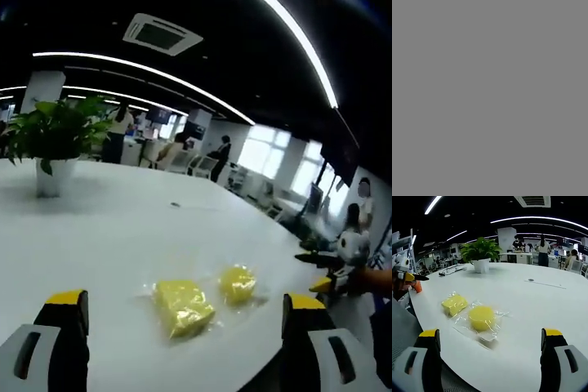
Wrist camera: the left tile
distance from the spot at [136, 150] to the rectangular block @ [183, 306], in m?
3.259
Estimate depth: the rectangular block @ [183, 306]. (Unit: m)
0.218
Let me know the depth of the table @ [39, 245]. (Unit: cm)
23.1
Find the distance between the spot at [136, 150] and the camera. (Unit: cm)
309.1
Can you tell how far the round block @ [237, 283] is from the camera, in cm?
31.5
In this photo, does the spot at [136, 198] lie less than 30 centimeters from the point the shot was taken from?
No
